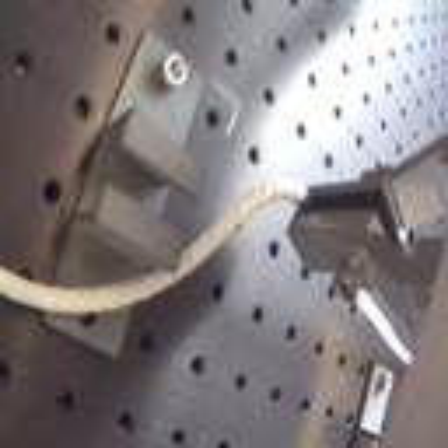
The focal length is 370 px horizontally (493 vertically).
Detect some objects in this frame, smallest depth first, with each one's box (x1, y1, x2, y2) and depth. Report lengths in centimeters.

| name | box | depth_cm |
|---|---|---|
| beige rope | [0, 178, 308, 315] | 9.1 |
| metal bracket | [46, 32, 203, 357] | 9.2 |
| silver screw | [161, 52, 189, 88] | 12.6 |
| metal bracket | [354, 364, 396, 448] | 20.7 |

